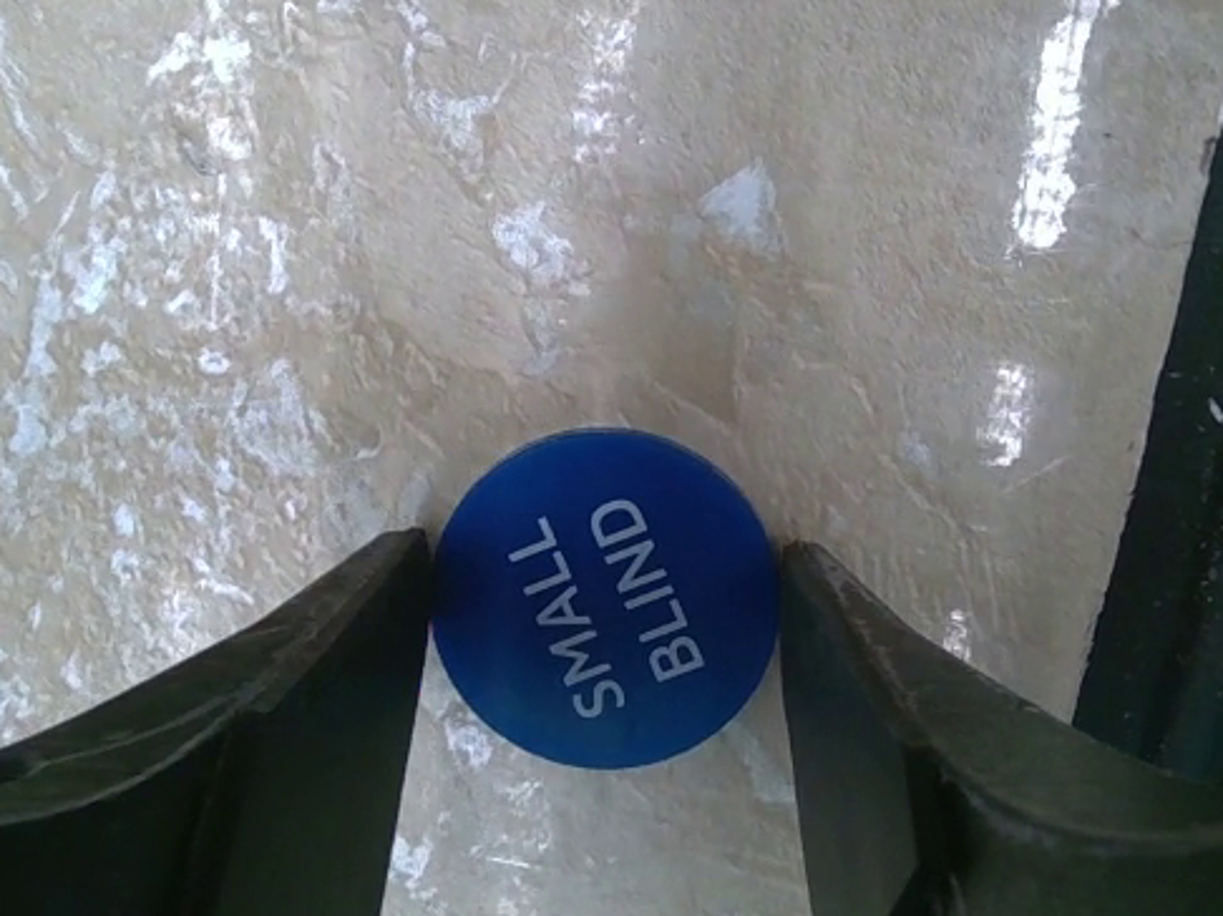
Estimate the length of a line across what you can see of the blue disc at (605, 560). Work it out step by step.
Actual size ≈ 4.6 cm
Endpoints: (605, 429), (605, 768)
Size in pixels = 768 − 429 = 339 px
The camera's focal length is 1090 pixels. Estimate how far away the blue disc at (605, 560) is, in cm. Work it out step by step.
Depth = focal length × actual size / size in pixels = 1090 × 4.6 / 339 = 14.8 cm
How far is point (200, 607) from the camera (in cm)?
15.6
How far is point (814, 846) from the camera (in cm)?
11.1
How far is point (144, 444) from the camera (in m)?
0.152
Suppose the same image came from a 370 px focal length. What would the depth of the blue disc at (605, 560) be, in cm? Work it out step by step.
Depth = focal length × actual size / size in pixels = 370 × 4.6 / 339 = 5.0 cm
